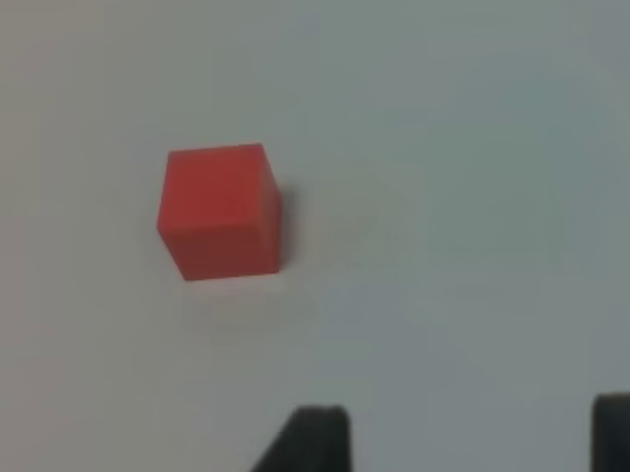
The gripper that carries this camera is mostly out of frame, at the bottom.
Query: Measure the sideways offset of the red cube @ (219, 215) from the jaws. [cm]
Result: Left 8.0 centimetres
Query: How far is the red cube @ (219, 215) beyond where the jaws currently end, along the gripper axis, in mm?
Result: Roughly 247 millimetres
